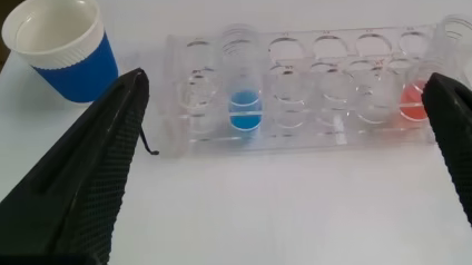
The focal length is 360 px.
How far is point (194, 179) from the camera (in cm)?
30.7
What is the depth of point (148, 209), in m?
0.294
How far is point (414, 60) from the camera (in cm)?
28.8
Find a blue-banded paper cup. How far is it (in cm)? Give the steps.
Location: (53, 35)
Edge pixels: (38, 73), (98, 5)
Apparent size = sqrt((98 - 38)^2 + (73 - 5)^2) = 91 px
Actual size: about 7.5 cm
Depth = focal length * actual size / apparent size = 360 * 7.5 / 91 = 29.7 cm
